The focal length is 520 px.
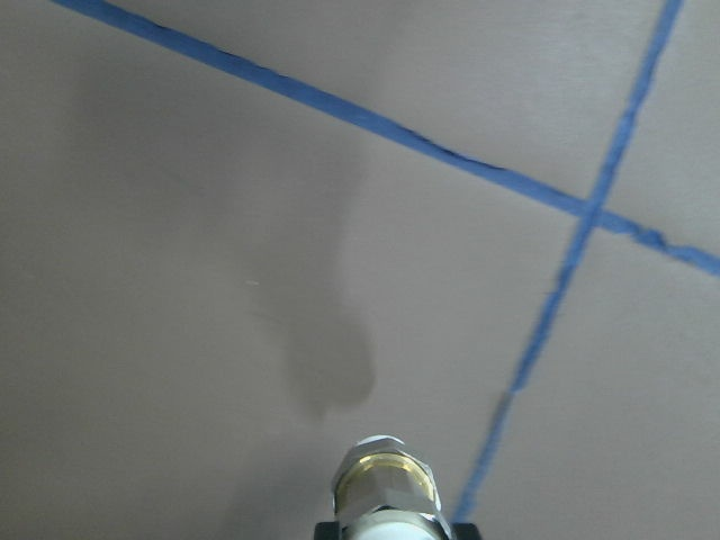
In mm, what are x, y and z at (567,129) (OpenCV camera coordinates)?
(109, -75, 274)

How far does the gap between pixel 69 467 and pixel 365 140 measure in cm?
22.7

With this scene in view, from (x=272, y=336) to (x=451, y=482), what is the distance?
0.124 m

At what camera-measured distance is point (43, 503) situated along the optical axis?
10.58 inches

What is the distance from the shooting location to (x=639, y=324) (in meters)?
0.283

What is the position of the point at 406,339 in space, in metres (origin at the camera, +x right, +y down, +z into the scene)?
(0.024, 0.035, 0.275)

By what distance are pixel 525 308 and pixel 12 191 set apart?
268mm

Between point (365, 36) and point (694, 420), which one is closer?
point (365, 36)

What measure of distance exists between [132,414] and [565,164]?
0.853 ft

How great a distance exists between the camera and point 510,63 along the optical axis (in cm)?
27.1

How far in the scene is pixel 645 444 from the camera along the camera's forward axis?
28.7 cm

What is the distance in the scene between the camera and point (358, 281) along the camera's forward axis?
0.272 m

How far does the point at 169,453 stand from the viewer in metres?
0.271

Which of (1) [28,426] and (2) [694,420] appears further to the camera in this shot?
(2) [694,420]

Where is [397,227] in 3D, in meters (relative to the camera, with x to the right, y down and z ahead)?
(0.019, -0.024, 0.272)

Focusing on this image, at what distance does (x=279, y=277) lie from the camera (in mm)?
270

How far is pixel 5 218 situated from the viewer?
0.260 metres

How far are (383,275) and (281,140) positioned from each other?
0.283 feet

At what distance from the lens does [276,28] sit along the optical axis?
0.263 m

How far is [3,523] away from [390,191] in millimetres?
263
